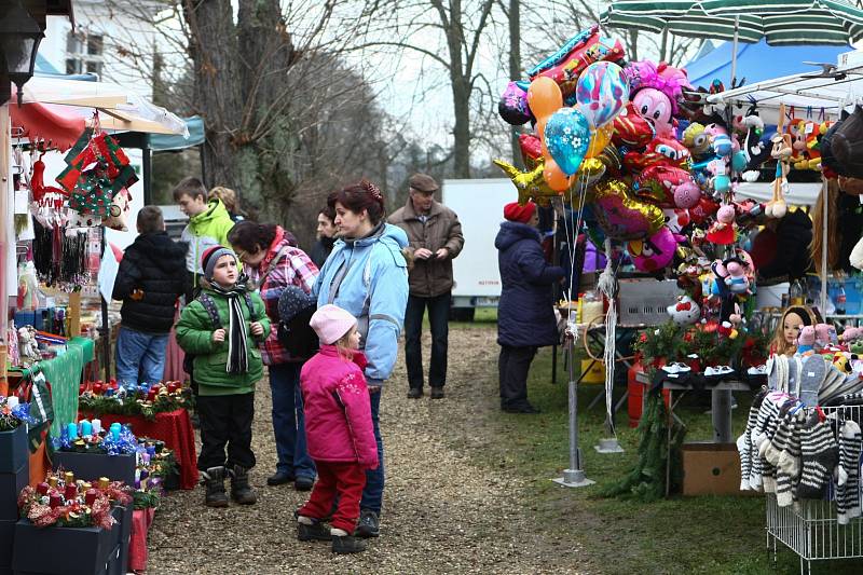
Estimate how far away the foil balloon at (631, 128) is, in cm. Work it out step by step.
Endpoints: (619, 115), (648, 143)
True span ≈ 27.8 cm
Apparent span = sqrt((648 - 619)^2 + (143 - 115)^2) = 40 px
Focal length ≈ 1160 px
Depth = focal length * true span / apparent span = 1160 * 27.8 / 40 = 806.2 cm
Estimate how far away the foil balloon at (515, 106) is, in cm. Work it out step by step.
Endpoints: (515, 80), (515, 126)
True span ≈ 30.7 cm
Apparent span = 126 - 80 = 46 px
Depth = focal length * true span / apparent span = 1160 * 30.7 / 46 = 774.2 cm
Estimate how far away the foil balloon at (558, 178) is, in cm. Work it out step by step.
Endpoints: (543, 164), (570, 187)
True span ≈ 22.3 cm
Apparent span = sqrt((570 - 543)^2 + (187 - 164)^2) = 35 px
Depth = focal length * true span / apparent span = 1160 * 22.3 / 35 = 739.1 cm
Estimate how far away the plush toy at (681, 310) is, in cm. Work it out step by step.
Endpoints: (673, 322), (696, 302)
True span ≈ 19.6 cm
Apparent span = sqrt((696 - 673)^2 + (322 - 302)^2) = 30 px
Depth = focal length * true span / apparent span = 1160 * 19.6 / 30 = 757.9 cm
